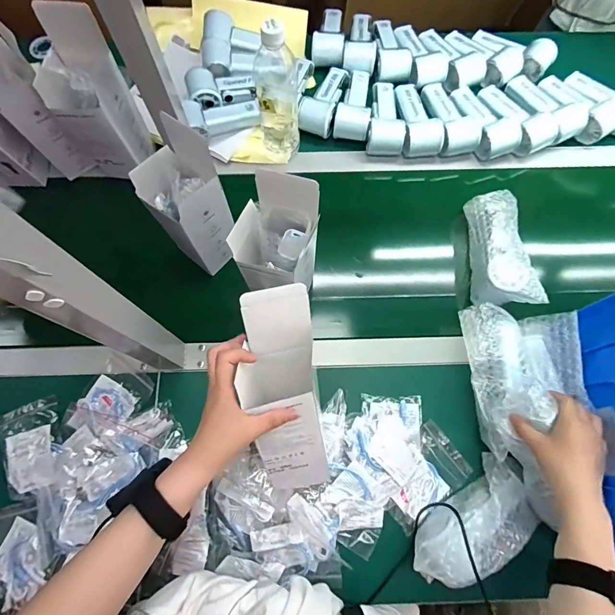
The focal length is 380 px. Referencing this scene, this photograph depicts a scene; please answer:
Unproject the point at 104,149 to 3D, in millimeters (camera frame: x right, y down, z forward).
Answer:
(-318, -247, 596)

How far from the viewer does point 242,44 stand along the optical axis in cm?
70.2

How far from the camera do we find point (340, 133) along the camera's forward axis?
2.173ft

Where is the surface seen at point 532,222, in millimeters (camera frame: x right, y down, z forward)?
(631, -237, 1067)

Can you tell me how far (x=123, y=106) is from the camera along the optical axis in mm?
557

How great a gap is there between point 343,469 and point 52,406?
425 mm

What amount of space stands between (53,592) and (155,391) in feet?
0.87

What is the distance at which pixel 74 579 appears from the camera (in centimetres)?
31.3

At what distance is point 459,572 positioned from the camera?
432 mm

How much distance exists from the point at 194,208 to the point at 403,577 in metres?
0.53

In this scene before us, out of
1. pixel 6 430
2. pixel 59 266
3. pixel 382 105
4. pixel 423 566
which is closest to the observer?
pixel 59 266

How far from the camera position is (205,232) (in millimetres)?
515

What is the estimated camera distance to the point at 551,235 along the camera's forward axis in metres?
1.05

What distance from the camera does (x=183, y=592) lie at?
1.224 feet

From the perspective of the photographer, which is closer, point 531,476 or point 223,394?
point 223,394

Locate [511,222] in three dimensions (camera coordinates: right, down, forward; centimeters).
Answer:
(31.7, -13.2, 59.2)

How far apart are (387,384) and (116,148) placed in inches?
21.82

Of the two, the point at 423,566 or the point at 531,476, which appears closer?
the point at 423,566

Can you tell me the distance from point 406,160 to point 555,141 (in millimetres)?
250

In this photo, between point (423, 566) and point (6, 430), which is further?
point (6, 430)

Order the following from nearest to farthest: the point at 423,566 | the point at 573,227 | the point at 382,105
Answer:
1. the point at 423,566
2. the point at 382,105
3. the point at 573,227

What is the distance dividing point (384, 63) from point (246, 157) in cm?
30.8

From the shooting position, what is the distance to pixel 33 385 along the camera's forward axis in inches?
22.19
